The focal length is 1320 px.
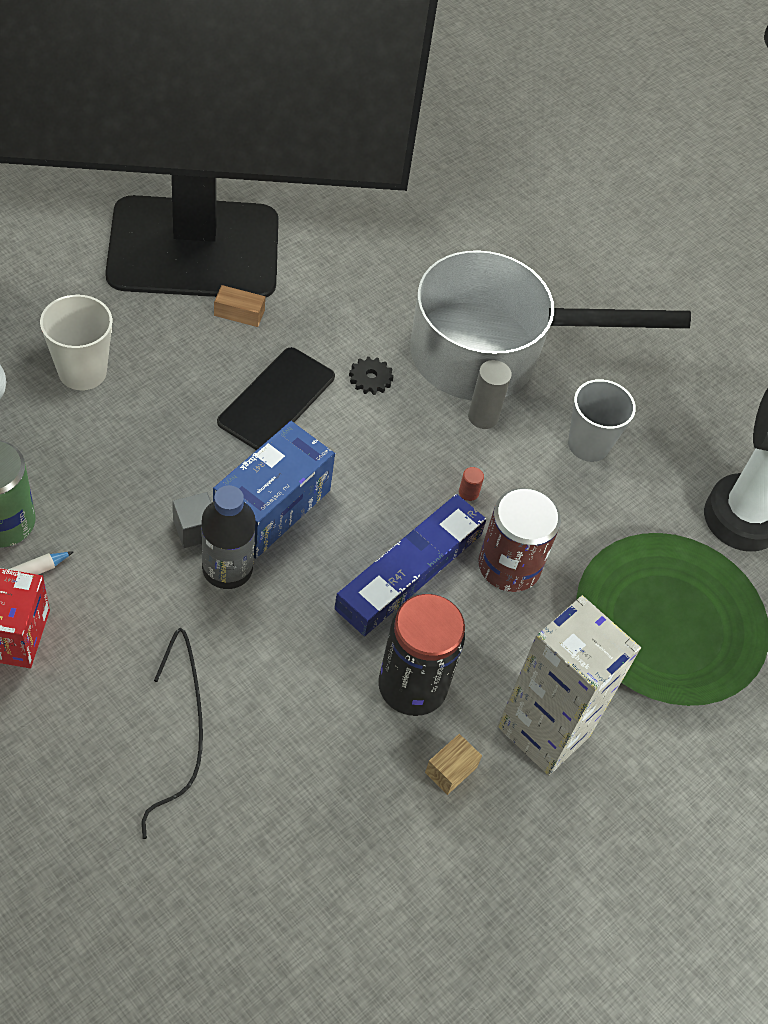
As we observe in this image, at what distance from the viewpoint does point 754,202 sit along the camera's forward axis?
1928 mm

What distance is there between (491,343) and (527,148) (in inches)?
15.48

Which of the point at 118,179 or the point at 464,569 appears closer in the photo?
the point at 464,569

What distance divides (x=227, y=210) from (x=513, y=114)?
19.11 inches

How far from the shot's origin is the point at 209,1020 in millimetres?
1220

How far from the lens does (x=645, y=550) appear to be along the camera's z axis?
1546 mm

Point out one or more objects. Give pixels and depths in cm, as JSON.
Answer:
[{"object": "bottle", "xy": [228, 539], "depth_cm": 139.2}, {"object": "box", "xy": [282, 482], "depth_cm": 146.9}]

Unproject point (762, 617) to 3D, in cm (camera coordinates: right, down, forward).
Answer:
(43.1, 12.0, 150.5)

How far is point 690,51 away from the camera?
211.1 centimetres

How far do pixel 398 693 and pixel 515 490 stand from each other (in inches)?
10.30

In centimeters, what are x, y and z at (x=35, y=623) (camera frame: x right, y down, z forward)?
(-36.3, 11.6, 137.8)

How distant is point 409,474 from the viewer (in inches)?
62.55

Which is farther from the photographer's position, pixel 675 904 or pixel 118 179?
pixel 118 179

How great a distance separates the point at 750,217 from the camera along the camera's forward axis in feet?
6.26

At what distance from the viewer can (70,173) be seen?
180.8cm

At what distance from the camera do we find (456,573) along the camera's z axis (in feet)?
4.98

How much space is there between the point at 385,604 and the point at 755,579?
1.482 feet

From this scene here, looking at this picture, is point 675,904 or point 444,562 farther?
point 444,562
